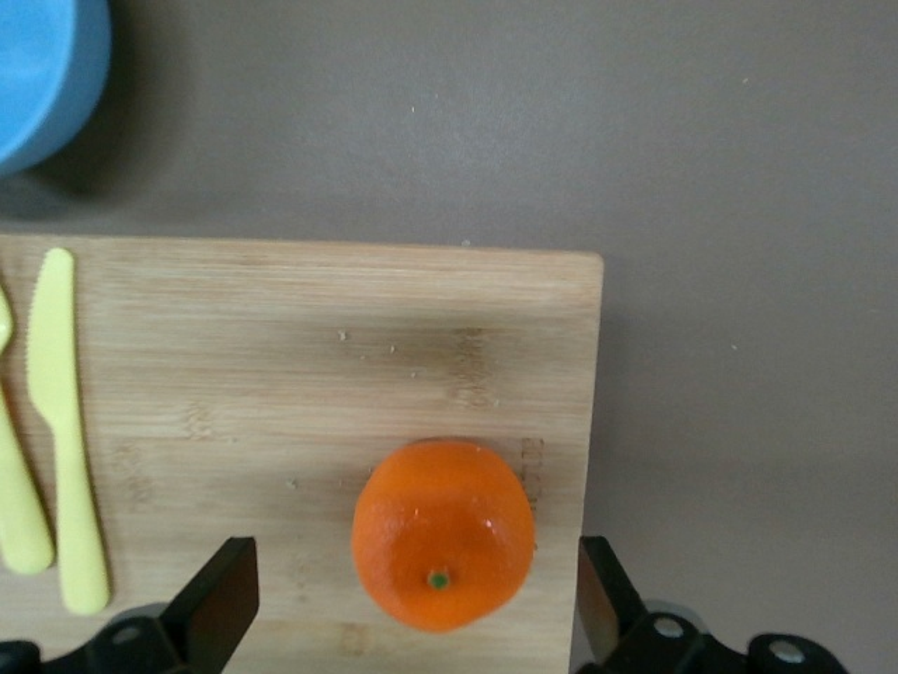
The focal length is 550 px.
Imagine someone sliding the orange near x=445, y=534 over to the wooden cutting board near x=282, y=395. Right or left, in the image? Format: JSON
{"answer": "left"}
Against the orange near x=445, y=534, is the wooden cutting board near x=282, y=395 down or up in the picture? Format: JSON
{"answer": "up"}
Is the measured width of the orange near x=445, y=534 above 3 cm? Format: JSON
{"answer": true}
